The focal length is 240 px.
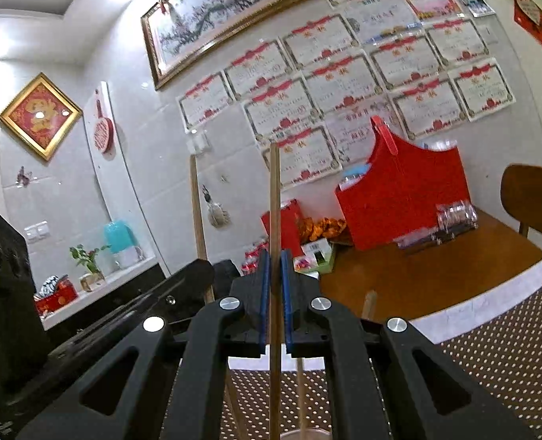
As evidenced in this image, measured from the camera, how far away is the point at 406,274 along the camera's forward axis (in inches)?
19.23

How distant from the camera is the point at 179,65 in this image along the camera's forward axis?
94.0 centimetres

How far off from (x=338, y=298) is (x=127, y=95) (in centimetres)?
147.3

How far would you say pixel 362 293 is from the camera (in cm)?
51.6

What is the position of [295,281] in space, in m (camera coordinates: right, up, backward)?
(0.010, -0.025, -0.096)

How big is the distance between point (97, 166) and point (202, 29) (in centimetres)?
111.7

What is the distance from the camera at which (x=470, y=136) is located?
64.5 cm

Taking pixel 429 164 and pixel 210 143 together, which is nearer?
pixel 429 164

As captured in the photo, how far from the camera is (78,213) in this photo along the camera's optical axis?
1.192m

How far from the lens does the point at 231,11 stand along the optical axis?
30.94 inches

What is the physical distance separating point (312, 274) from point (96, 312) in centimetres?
101.3

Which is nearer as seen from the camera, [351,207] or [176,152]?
[351,207]

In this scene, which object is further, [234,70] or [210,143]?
[210,143]

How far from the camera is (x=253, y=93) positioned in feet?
2.926

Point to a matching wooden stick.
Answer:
(274, 203)

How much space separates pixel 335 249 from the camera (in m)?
0.812

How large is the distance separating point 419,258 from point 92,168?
185.6 cm

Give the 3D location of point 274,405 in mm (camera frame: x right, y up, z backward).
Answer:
(1, -98, -101)
